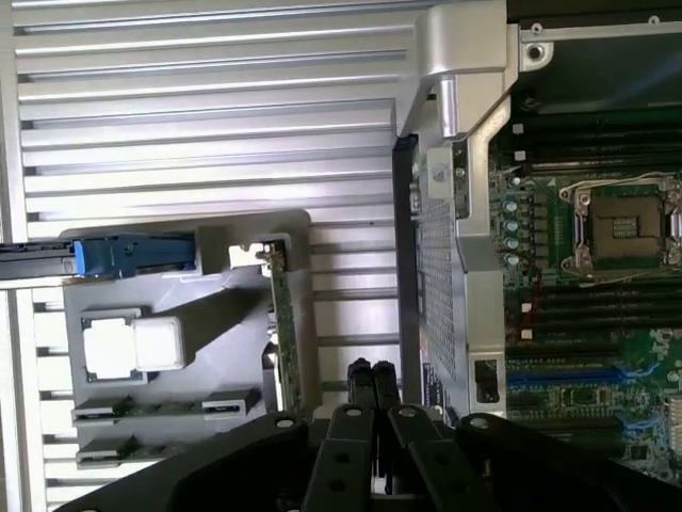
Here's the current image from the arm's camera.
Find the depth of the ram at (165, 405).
Roughly 13.7 inches.
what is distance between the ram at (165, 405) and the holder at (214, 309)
Approximately 4.9 inches.
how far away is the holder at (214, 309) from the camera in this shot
11.2 inches.
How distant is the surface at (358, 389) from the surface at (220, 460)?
Around 2.2 inches.
